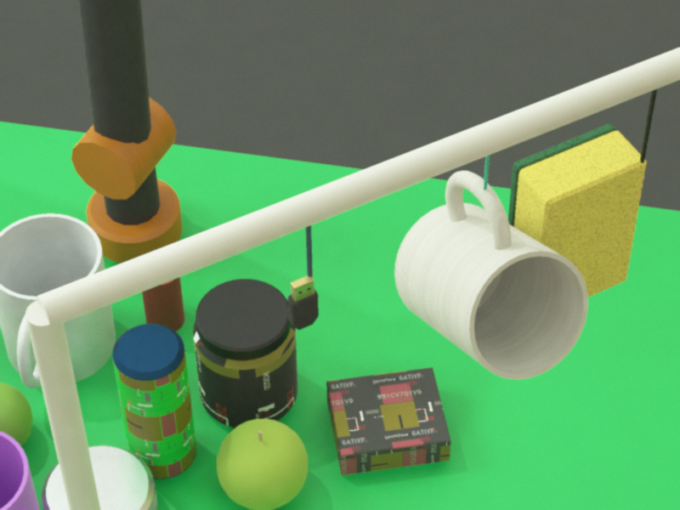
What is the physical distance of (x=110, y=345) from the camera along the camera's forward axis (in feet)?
4.636

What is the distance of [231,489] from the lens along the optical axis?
1.284 m

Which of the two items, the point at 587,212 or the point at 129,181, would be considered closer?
the point at 587,212

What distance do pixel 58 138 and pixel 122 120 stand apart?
0.763 feet

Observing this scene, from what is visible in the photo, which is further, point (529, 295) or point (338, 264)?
point (338, 264)

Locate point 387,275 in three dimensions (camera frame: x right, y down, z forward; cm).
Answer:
(4.1, 1.8, 147.5)

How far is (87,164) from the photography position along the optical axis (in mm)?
1414

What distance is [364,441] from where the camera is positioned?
1325 millimetres

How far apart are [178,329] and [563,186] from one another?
52.7cm

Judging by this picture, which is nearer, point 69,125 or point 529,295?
point 529,295

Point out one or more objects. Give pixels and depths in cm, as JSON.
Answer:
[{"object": "mug", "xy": [516, 301], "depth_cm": 103.1}, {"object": "can", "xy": [155, 398], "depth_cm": 125.4}]

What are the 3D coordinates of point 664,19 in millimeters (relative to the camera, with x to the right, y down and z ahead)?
(583, -424, 3075)

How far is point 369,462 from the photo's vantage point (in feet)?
4.363

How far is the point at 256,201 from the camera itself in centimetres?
153.5

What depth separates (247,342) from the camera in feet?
4.249

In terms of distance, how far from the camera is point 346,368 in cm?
140.8

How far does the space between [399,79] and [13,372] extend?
165.9 cm

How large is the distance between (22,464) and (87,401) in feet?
0.511
